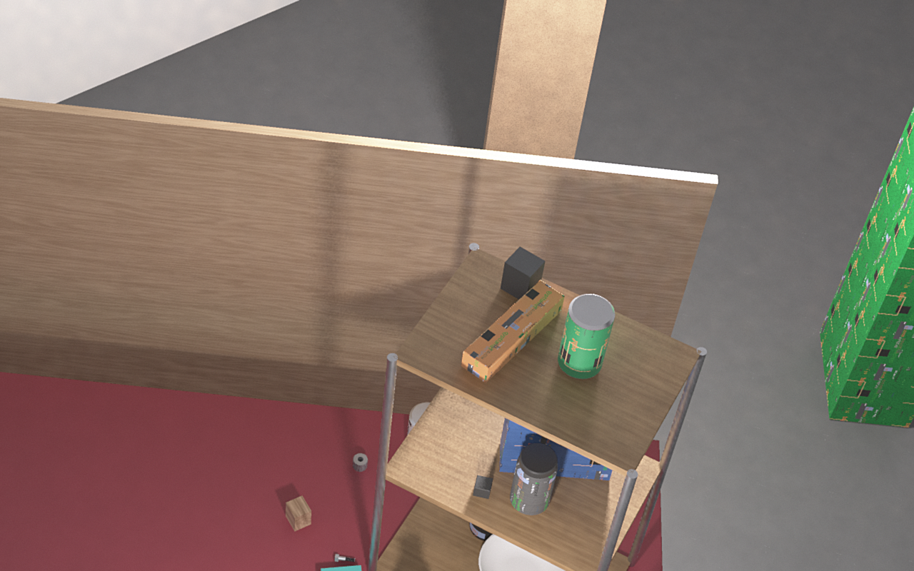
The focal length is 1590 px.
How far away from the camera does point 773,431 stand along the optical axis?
13.410 ft

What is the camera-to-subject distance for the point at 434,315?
237.0cm

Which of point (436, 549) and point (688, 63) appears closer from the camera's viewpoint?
point (436, 549)

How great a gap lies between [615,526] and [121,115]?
1115mm

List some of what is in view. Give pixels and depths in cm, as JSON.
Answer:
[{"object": "block", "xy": [483, 487], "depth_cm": 251.1}]

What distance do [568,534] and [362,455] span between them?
0.546 meters

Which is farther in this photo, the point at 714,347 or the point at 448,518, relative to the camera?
the point at 714,347

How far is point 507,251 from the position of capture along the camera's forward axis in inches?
115.01

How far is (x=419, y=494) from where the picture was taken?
2.528 m

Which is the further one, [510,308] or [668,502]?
[668,502]

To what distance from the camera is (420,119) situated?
471.9 centimetres

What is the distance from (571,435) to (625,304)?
0.799 metres

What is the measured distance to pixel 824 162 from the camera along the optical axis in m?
4.755

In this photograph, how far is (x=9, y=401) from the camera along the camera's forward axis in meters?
2.943

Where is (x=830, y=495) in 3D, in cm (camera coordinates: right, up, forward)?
(93.3, -52.5, 397.3)

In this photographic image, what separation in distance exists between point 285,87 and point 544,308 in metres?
2.569

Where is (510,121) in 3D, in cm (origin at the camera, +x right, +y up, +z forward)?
(13.9, 42.9, 416.5)

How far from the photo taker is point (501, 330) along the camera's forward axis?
2316 mm
